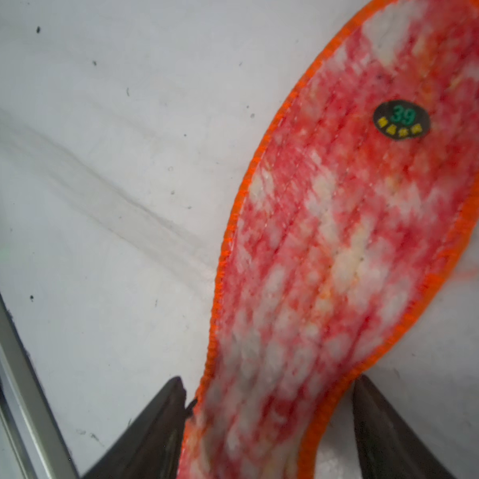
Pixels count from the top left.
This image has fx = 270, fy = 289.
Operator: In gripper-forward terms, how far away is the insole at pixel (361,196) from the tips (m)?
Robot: Approximately 0.022 meters.
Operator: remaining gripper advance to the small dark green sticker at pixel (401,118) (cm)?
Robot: Roughly 3.0 centimeters.
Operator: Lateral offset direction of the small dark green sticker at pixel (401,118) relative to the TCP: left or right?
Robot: Right, I think.
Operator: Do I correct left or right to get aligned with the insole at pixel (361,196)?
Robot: Confirmed: right.
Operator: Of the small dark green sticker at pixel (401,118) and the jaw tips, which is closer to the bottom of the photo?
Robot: The jaw tips are closer to the bottom edge than the small dark green sticker at pixel (401,118).
